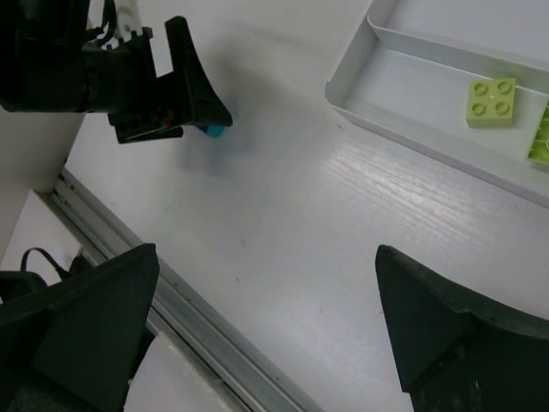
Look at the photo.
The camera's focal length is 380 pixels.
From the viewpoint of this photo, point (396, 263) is 12.3 cm away.
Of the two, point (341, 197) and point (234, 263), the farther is point (234, 263).
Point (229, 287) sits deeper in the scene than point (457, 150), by 11.3 cm.
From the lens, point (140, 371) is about 47.6 cm away.
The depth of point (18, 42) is 26.5 cm.
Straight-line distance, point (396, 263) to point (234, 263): 31.6 cm.
